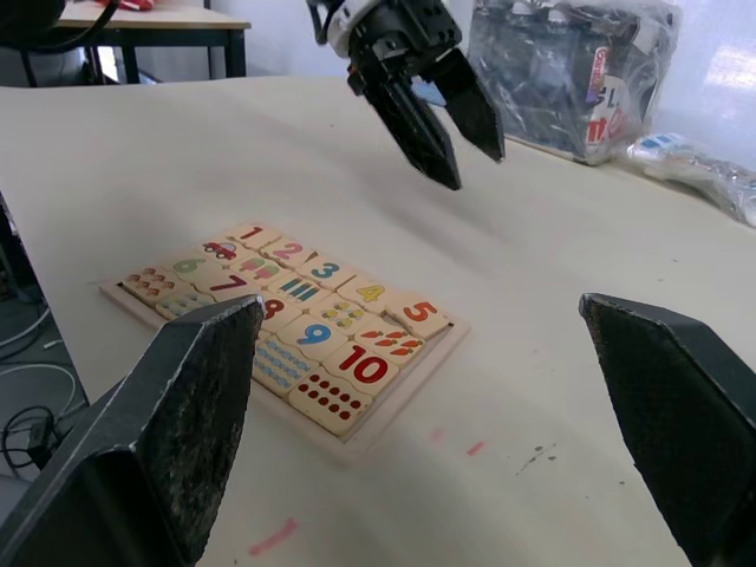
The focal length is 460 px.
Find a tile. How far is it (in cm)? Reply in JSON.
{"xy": [326, 398], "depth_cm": 23.6}
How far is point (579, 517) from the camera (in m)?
0.197
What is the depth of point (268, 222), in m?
0.381
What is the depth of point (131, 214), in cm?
37.0
